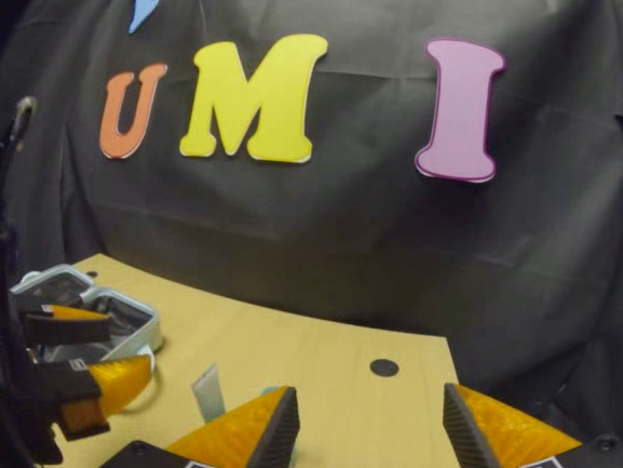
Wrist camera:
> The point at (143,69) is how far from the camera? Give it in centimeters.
About 74.8 cm.
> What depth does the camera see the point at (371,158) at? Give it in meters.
About 0.663 m.
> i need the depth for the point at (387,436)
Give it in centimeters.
About 43.7 cm.
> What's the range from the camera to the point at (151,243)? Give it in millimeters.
About 867 mm.
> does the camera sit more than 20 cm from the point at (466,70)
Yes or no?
Yes.
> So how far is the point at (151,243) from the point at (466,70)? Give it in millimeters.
About 857 mm.
